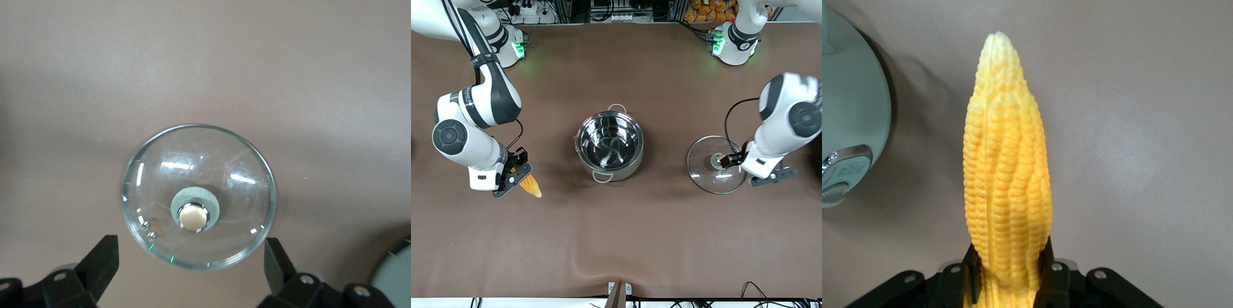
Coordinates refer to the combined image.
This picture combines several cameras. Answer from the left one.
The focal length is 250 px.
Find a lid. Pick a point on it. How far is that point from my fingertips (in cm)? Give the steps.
Where the fingertips would meet: at (192, 250), depth: about 16.4 cm
Lid: at (199, 192), depth: about 35.4 cm
Forward = object depth - fingertip depth = 35.4 - 16.4 = 19.0 cm
Right of the fingertips: about -0.1 cm
Down from the fingertips: about -1.1 cm
Distance = sqrt(forward^2 + right^2 + down^2) = sqrt(19.0^2 + (-0.1)^2 + (-1.1)^2) = 19.0 cm
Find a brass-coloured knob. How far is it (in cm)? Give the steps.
Location: (195, 216)
Edges: (178, 218), (207, 218)
Span in the image = 207 - 178 = 29 px
True span: about 3.9 cm
Depth = focal length * true span / span in the image = 250 * 3.9 / 29 = 33.6 cm
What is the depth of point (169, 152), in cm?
38.0
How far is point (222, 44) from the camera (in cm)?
34.7
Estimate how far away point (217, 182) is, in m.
0.39
